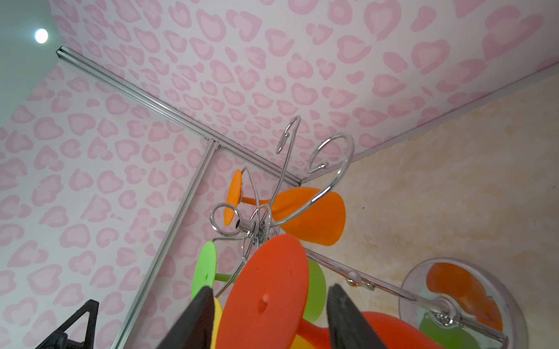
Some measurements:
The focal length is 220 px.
**How long would a straight line from the point at (530, 232) to the point at (377, 154) be?
A: 33 cm
B: 8 cm
C: 16 cm
D: 4 cm**
A

**Could you work out the distance between the point at (112, 211) and the point at (75, 112)?
A: 13 cm
B: 33 cm
C: 21 cm**
B

**Of the two, the point at (112, 211) and the point at (530, 232), which is closest to the camera?
A: the point at (530, 232)
B: the point at (112, 211)**
A

**From the camera's point of view, is the point at (75, 112) or the point at (336, 223) farther away?
A: the point at (336, 223)
B: the point at (75, 112)**
B

**In terms of distance from the camera, by what margin does the point at (377, 154) exceed the point at (505, 268)?
A: 11 cm
B: 50 cm
C: 30 cm
D: 18 cm**
C

**Given 30 cm, is the point at (77, 187) nearer the camera than that?
A: No
B: Yes**
A

**Quick check: how far is the point at (77, 187) from the point at (336, 223)?
A: 164 cm
B: 348 cm
C: 77 cm**
C

